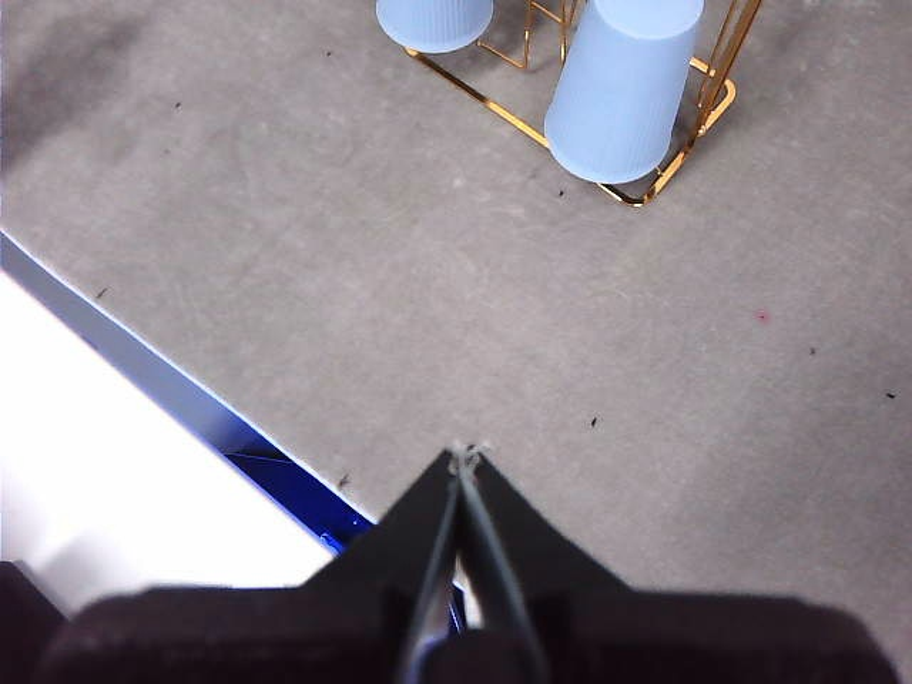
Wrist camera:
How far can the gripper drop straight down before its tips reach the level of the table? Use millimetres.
274 mm
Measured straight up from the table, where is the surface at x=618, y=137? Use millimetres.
79 mm
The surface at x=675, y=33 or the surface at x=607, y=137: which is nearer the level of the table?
the surface at x=607, y=137
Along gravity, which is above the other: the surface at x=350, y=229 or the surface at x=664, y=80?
the surface at x=664, y=80
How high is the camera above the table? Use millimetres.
409 mm
